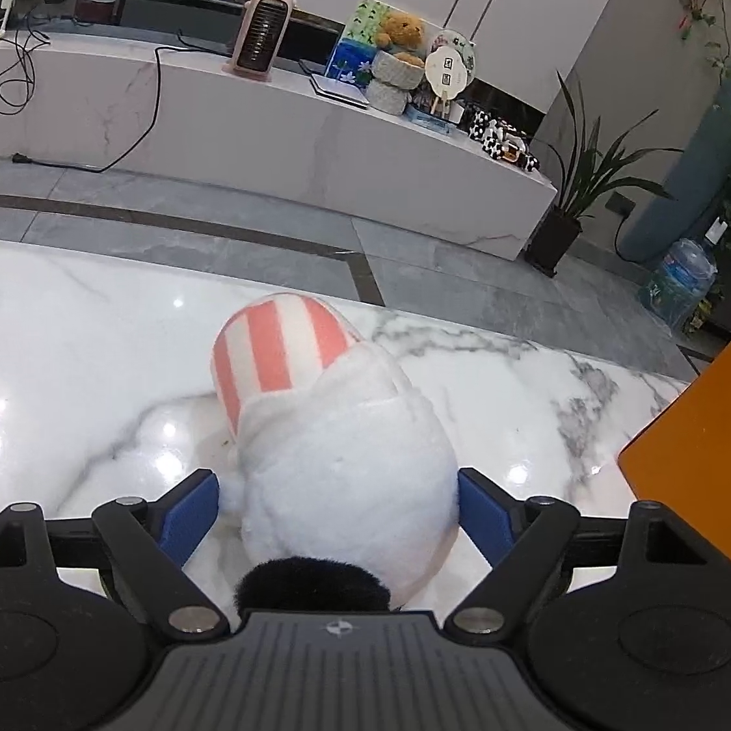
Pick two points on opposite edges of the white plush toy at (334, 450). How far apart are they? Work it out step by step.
True size ~ 6.4 cm
Endpoints: (235, 457), (449, 443)
Size in pixels = sqrt((449 - 235)**2 + (457 - 443)**2) = 214 px
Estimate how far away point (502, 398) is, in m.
0.289
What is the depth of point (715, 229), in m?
1.600
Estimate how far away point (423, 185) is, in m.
1.292
